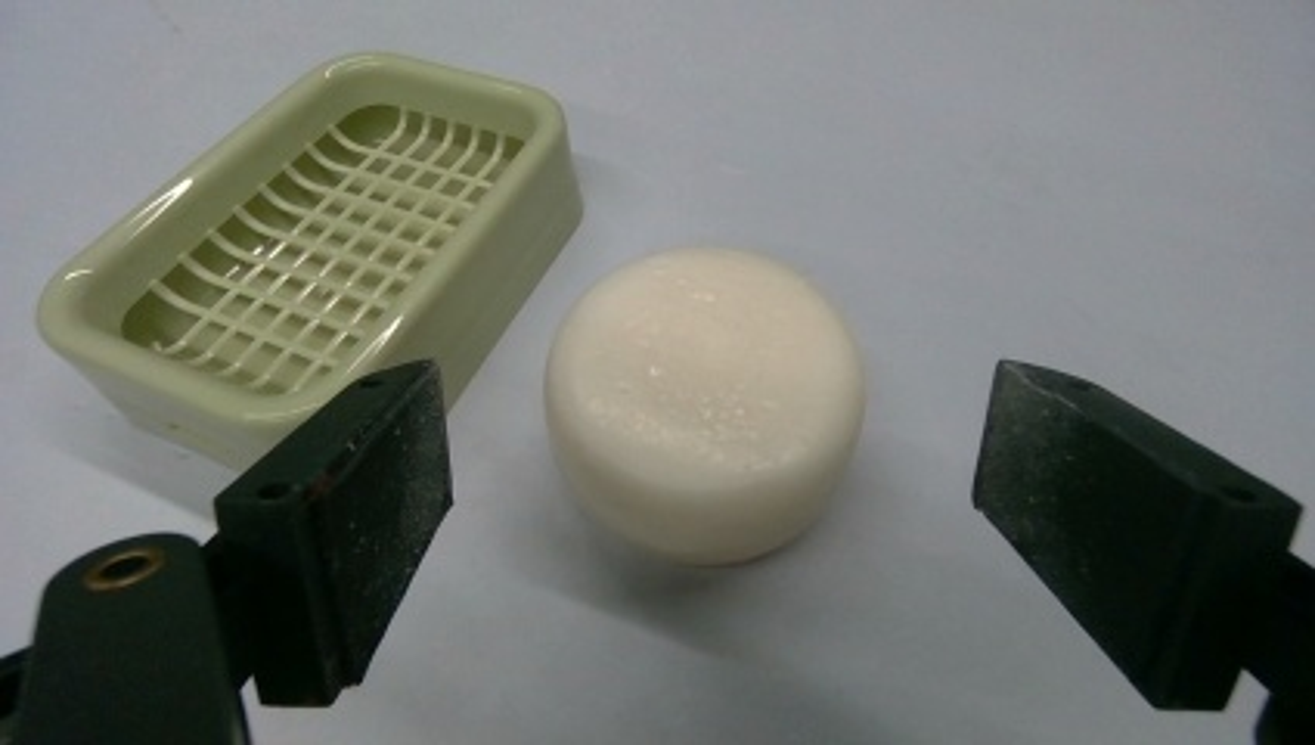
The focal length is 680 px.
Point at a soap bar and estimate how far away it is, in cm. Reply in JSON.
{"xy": [705, 401], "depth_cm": 12.7}
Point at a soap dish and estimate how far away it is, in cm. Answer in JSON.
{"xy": [317, 256], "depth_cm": 18.0}
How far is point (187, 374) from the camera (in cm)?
13.7
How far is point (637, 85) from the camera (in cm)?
24.8
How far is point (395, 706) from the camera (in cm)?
13.1
